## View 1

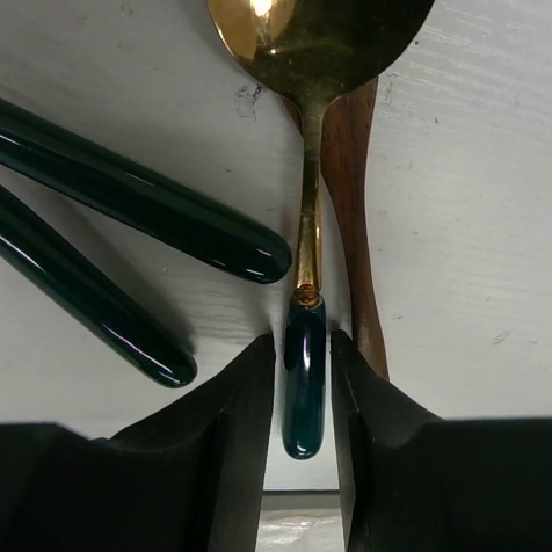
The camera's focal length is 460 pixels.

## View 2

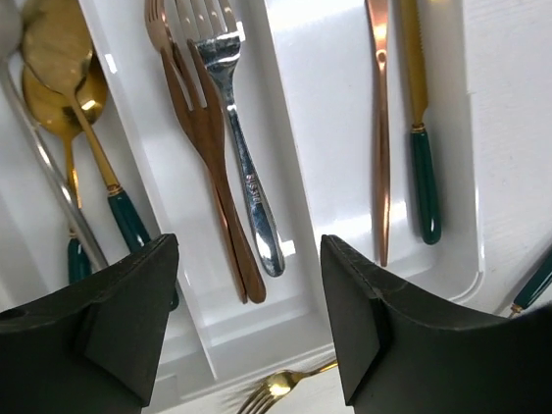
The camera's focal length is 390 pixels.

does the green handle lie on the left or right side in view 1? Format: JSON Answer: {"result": "left"}
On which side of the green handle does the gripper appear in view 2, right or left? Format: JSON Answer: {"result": "left"}
